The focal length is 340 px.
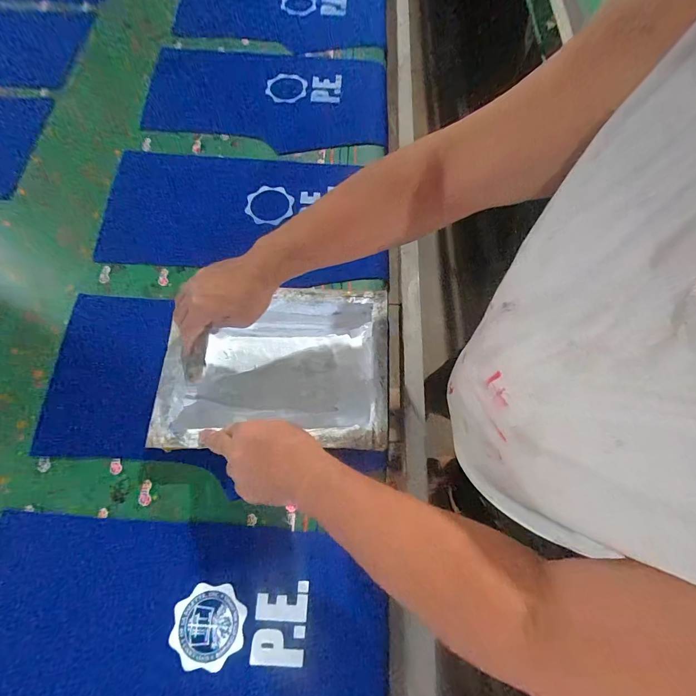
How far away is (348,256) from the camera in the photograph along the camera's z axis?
1.423 ft

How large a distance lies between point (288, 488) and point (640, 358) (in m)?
0.31

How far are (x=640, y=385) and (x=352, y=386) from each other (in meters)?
0.37

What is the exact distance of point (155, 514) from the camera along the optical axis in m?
0.47

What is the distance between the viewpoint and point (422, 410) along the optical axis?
0.57 meters

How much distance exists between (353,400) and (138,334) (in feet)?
1.20

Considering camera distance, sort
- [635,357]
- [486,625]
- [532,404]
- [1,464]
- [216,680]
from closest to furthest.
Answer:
[635,357] < [486,625] < [532,404] < [216,680] < [1,464]

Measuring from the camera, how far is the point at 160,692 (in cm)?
40.7

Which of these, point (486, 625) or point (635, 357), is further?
point (486, 625)

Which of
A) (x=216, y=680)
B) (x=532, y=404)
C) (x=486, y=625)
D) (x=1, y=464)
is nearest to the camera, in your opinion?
(x=486, y=625)

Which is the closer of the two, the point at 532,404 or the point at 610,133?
the point at 610,133

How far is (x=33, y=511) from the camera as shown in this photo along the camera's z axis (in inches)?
18.49

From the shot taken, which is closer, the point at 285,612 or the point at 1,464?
the point at 285,612

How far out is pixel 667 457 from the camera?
0.652 feet

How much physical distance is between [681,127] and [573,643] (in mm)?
322

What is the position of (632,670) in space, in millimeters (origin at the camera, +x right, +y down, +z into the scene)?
(162, 183, 194)

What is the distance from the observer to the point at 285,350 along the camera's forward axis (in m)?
0.55

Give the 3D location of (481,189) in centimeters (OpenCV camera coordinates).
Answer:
(13.5, -16.1, 34.6)

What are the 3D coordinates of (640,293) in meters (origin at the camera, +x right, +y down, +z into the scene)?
(0.191, -0.036, 0.224)

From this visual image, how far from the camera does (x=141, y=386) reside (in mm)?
534

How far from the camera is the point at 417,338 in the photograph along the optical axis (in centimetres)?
60.3

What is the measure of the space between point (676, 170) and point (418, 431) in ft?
1.40

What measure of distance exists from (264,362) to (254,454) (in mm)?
198
